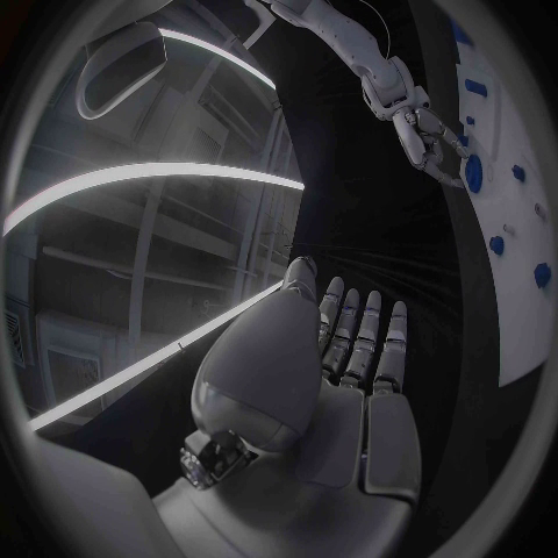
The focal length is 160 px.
Question: From the surface at (210,249), how far is the surface at (209,188) in metres?
Answer: I get 0.73 m.

Question: Need the camera-distance difference: the surface at (185,321) minus the surface at (179,124). (Unit: metres)
Answer: Approximately 0.81 m.

Question: Give me the range from the camera to the surface at (169,233). (Unit: metres)
Answer: 1.71 m or so.

Question: Please report the distance between the lens and the surface at (158,279). (Unit: metres)
Answer: That's 1.81 m.

Question: From the camera, how far is the surface at (216,134) in metres?
Answer: The surface at (216,134) sits about 1.88 m away.

